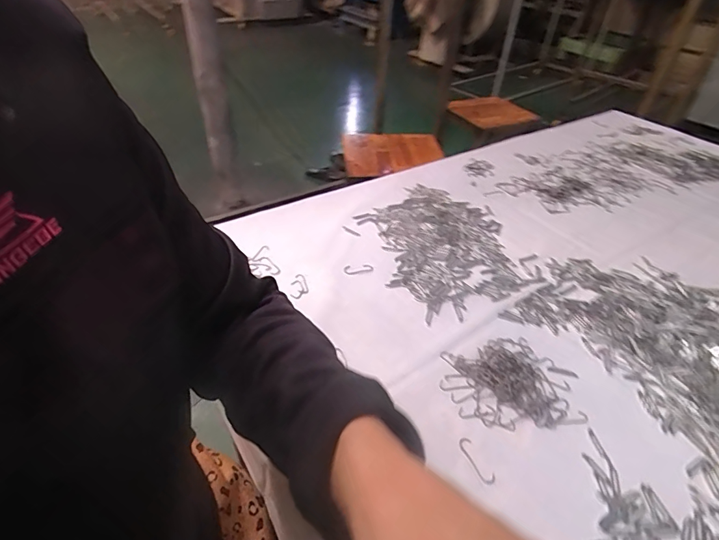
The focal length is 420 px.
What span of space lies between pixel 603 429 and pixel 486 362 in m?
0.13

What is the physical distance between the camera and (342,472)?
0.570ft

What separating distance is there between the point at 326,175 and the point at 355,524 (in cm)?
228.4

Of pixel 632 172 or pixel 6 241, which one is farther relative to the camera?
pixel 632 172

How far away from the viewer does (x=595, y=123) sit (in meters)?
1.08

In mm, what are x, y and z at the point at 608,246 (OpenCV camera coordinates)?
(397, -37, 673)

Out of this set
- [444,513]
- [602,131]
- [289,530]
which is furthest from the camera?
[602,131]

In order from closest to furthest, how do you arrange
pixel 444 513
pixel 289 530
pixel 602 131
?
1. pixel 444 513
2. pixel 289 530
3. pixel 602 131

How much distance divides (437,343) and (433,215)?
274 mm

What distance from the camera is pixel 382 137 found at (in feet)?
4.45

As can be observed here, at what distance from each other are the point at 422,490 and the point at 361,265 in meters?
0.48

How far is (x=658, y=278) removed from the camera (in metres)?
0.62

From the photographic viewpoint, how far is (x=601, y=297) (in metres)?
0.58

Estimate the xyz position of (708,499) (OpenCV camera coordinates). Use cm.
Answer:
(31.8, 20.9, 38.5)

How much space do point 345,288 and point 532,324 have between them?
9.75 inches

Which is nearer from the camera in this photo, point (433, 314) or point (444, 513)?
point (444, 513)

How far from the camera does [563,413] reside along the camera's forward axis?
0.45 meters

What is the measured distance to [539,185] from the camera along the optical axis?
82.0 cm

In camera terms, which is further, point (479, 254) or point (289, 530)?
point (479, 254)

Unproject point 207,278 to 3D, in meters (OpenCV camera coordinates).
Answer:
(-0.099, 0.005, 0.274)

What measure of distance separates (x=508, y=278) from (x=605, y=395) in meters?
0.20

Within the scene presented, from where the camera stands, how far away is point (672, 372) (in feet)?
1.58

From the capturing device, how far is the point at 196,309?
10.17 inches
